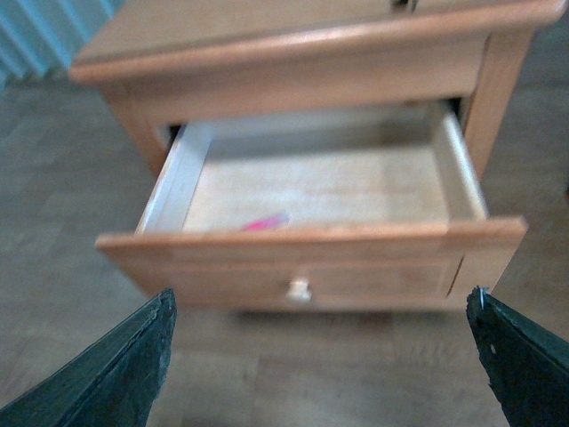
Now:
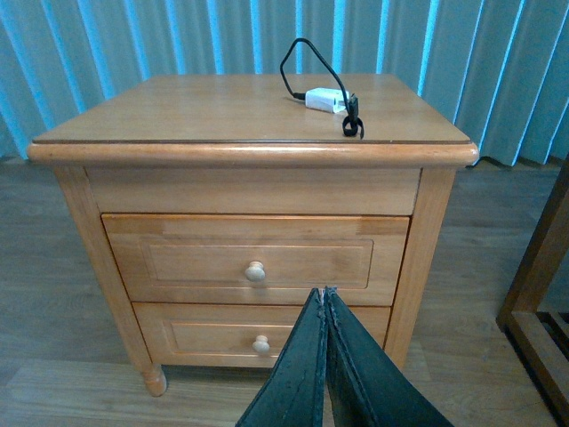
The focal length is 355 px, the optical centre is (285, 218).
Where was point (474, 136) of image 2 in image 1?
out of view
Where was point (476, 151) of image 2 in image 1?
[560, 6]
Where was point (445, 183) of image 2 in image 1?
[517, 51]
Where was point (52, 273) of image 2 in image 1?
[121, 180]
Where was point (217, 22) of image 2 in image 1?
out of view
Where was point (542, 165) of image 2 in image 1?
out of view
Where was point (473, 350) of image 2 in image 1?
[535, 224]
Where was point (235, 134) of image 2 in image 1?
[269, 25]
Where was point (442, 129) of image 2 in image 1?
out of view
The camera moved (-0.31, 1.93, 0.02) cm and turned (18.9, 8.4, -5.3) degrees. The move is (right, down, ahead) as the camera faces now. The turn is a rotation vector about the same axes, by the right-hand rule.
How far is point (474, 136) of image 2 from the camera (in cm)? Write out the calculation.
Same point in image 1: out of view, so can't triangulate
Depth by eye ≈ 147.4 cm
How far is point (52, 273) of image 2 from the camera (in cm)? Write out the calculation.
Same point in image 1: (121, 180)
Lens distortion: small
Corrected for the turn = (121, 180) rotated by (-18.9, -8.4, 5.3) degrees = (49, 281)
Shift in y = 281 − 273 = 8 px, too small to triangulate
Depth by eye ≈ 94.1 cm
